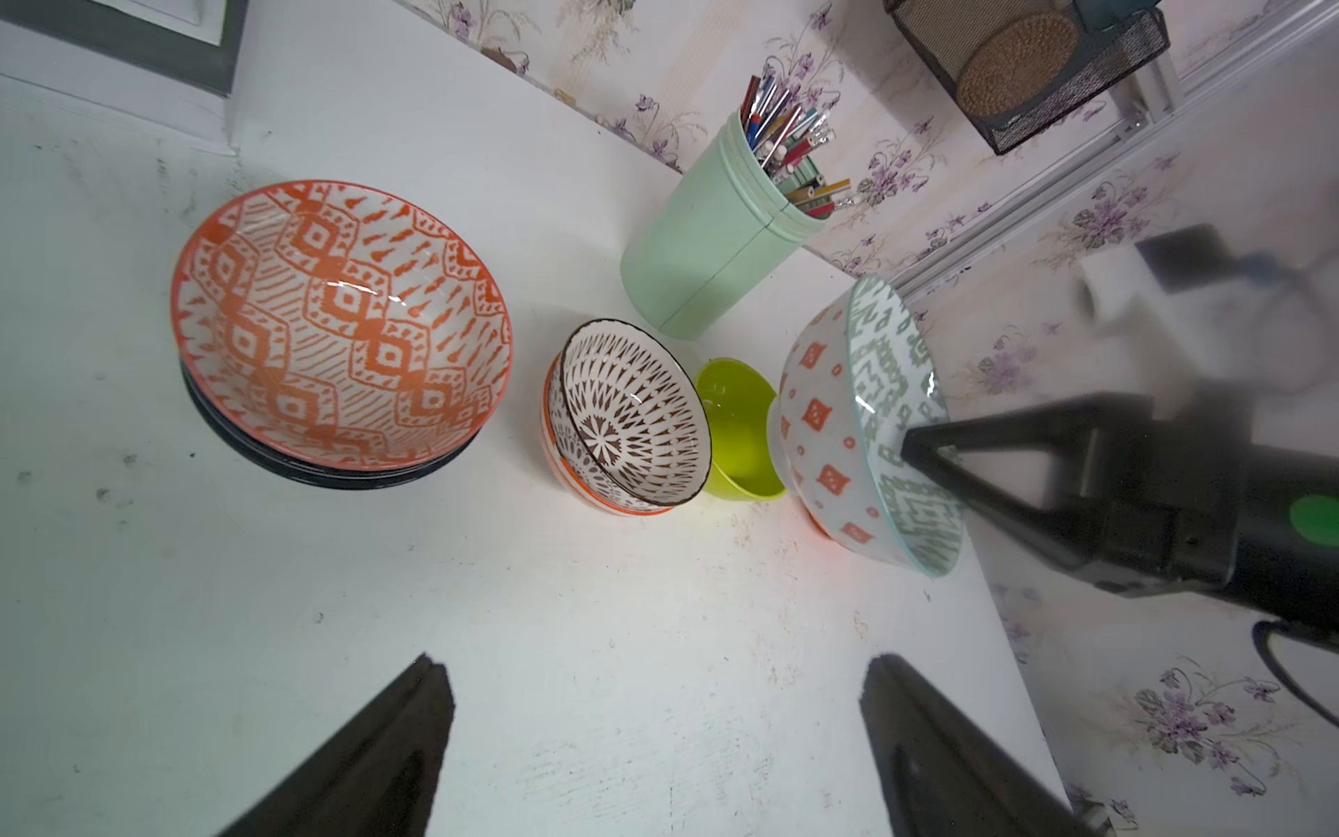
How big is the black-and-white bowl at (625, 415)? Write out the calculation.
Physical size ≈ 11.6 cm
Edge pixels: (611, 319), (637, 516)
Apparent size = √((637 - 611)² + (516 - 319)²) = 199 px
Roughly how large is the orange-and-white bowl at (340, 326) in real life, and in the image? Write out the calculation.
Physical size ≈ 12.0 cm
Edge pixels: (342, 182), (342, 487)
Apparent size = 487 - 182 = 305 px
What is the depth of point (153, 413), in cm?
20.7
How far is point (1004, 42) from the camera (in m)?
0.45
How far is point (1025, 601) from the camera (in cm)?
67.5
